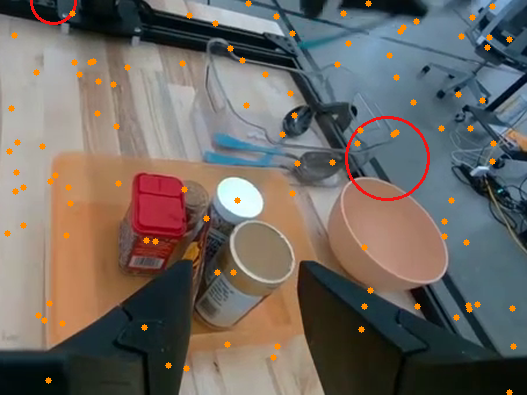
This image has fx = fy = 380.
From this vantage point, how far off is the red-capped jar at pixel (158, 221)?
Maybe 325 millimeters.
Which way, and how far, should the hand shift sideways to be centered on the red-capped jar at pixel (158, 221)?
For the red-capped jar at pixel (158, 221): 56 millimeters to the left.
